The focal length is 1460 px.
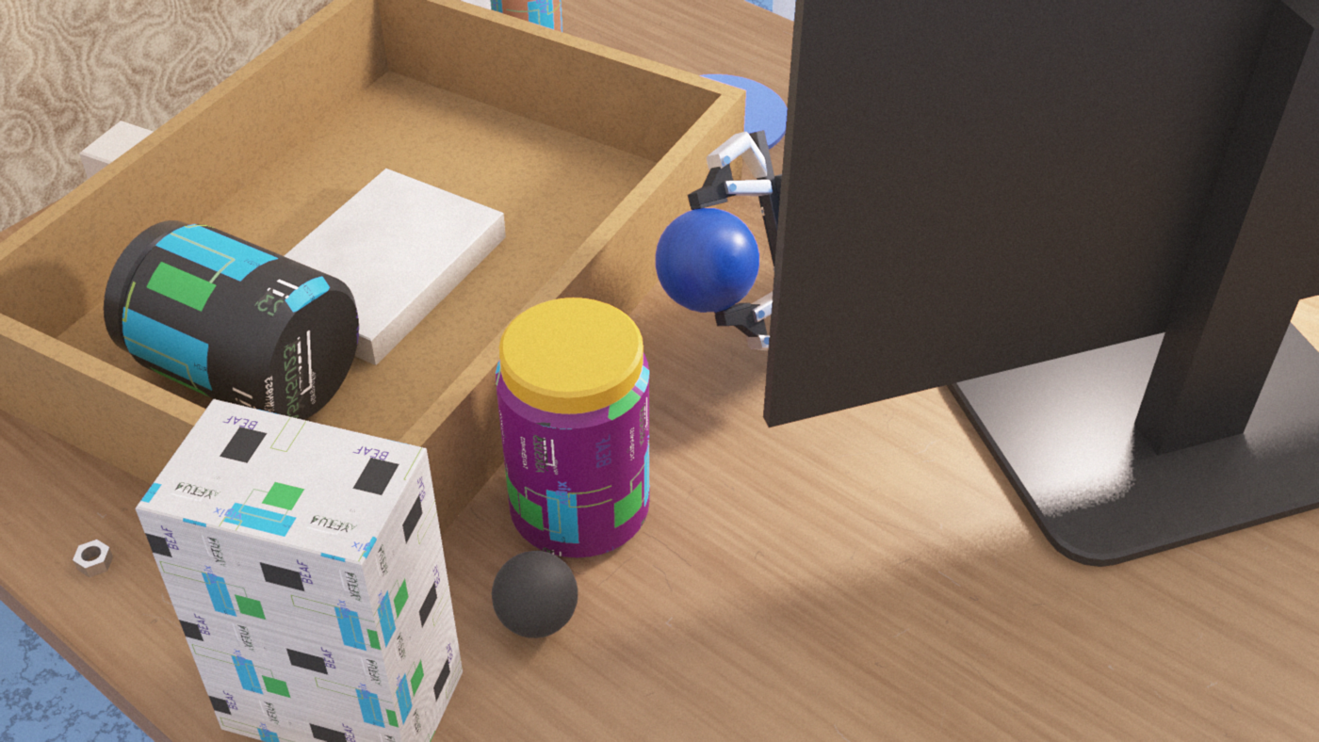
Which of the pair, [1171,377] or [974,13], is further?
[1171,377]

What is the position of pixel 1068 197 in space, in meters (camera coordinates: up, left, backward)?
(0.081, -0.190, -0.678)

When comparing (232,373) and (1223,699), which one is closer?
(1223,699)

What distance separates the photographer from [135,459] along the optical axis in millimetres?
790

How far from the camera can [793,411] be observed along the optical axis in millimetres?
721

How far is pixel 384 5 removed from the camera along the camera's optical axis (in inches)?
40.99

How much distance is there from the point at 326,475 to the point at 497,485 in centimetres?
21.9

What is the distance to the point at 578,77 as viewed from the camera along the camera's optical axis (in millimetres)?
991

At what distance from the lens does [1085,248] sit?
0.706 m

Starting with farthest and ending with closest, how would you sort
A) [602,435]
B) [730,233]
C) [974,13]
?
[730,233], [602,435], [974,13]

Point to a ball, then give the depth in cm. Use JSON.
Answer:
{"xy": [534, 594], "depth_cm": 70.1}

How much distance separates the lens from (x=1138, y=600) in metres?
0.748

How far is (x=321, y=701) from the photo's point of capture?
64.3 centimetres

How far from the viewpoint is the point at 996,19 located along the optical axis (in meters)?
0.591

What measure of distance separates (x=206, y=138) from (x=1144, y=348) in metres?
0.597

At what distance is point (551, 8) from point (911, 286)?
1.488 ft

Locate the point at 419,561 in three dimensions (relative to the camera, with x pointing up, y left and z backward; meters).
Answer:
(-0.081, 0.102, -0.620)

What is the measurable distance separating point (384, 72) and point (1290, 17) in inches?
25.98
